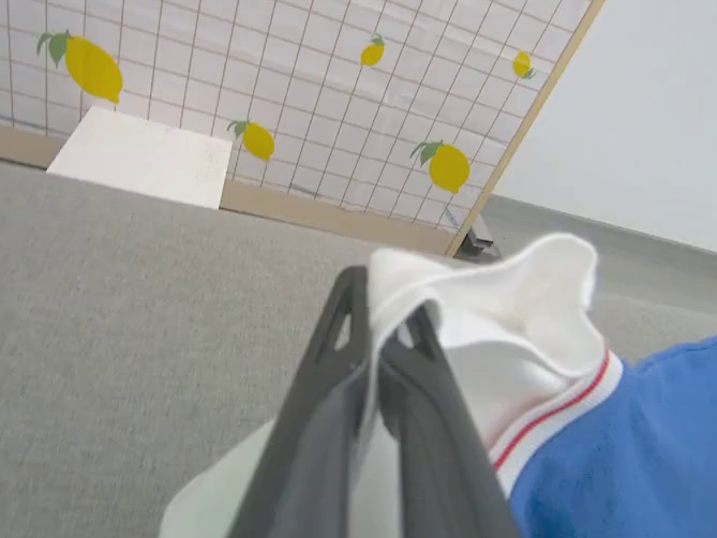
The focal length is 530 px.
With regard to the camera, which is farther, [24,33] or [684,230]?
[684,230]

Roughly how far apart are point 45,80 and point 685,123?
1171mm

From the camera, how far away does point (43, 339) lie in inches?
10.09

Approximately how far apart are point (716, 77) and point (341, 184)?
30.43 inches

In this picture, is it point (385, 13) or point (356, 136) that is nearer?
point (385, 13)

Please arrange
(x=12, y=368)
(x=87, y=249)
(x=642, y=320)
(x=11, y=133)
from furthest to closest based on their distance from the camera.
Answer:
(x=11, y=133)
(x=642, y=320)
(x=87, y=249)
(x=12, y=368)

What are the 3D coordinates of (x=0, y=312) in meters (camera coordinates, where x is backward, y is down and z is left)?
(-0.260, 0.021, 0.178)

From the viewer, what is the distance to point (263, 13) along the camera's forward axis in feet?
2.286

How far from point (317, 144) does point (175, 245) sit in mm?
539

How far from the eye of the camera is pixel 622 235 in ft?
4.293

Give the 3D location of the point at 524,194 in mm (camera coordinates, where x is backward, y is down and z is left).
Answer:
(-1165, -166, -365)

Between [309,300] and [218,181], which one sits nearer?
[309,300]

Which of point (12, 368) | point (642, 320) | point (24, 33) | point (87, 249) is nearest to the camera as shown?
point (12, 368)

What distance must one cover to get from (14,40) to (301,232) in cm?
58.6

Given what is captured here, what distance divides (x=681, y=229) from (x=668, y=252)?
0.108 metres

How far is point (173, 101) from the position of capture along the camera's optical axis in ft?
2.534

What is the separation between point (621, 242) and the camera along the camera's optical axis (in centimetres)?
131.7

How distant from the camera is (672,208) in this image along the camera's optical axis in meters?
1.229

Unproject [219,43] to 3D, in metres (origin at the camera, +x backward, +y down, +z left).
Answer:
(-0.720, -0.314, 0.195)

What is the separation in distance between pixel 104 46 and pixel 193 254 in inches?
21.19

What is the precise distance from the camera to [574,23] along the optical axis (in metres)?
0.738

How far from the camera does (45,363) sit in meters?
0.248

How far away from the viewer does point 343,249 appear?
39.7 cm
